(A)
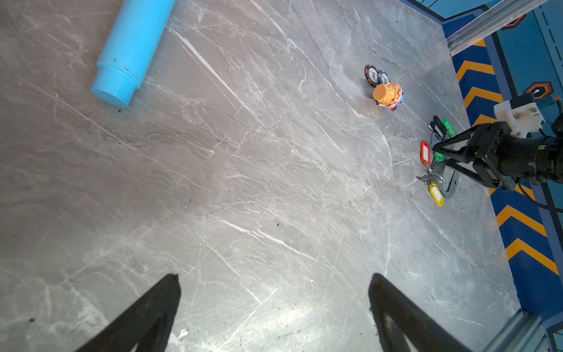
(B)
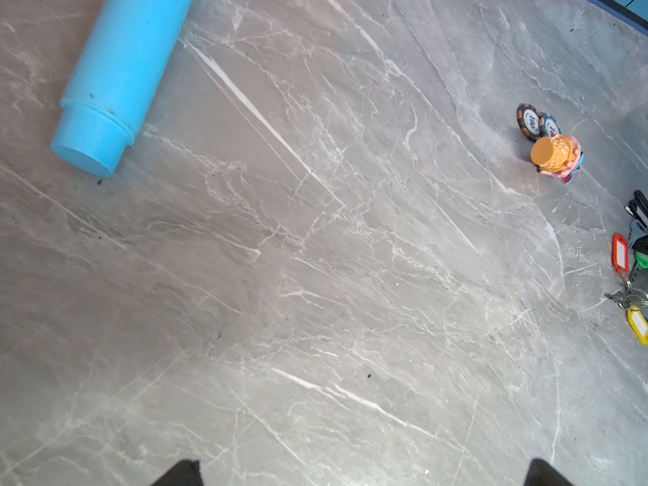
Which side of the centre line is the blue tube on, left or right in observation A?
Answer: left
